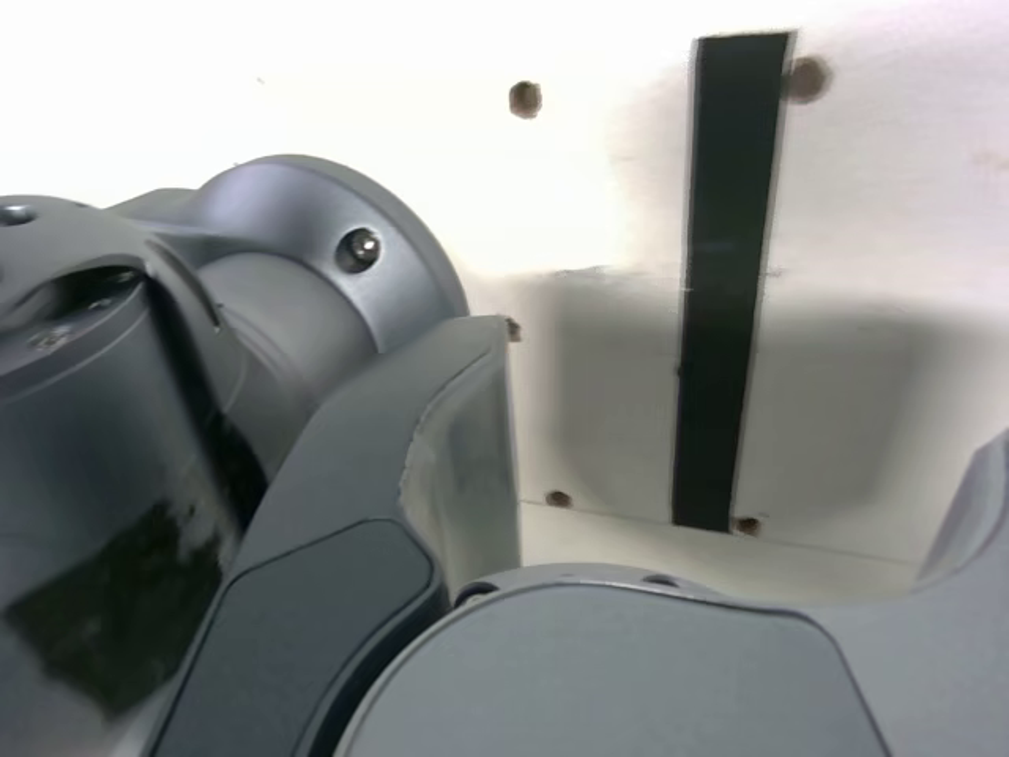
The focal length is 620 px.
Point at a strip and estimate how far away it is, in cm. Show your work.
Location: (726, 268)
Edge pixels: (684, 273), (762, 283)
Apparent span = sqrt((762 - 684)^2 + (283 - 273)^2) = 79 px
Actual span ≈ 2.0 cm
Depth = focal length * actual span / apparent span = 620 * 2.0 / 79 = 15.7 cm
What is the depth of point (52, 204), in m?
0.119
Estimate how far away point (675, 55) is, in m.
0.139
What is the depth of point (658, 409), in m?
0.191
